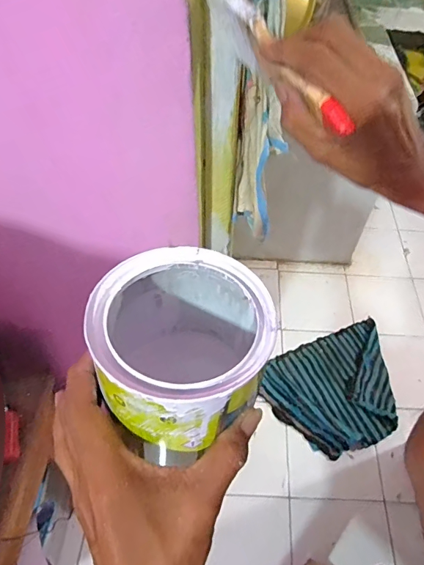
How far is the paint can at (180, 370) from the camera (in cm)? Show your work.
Endpoints: (180, 247), (180, 467)
Real size ≈ 14.4 cm
Apparent size = 467 - 247 = 220 px
Focal length ≈ 420 px
Depth = focal length * real size / apparent size = 420 * 14.4 / 220 = 27.5 cm
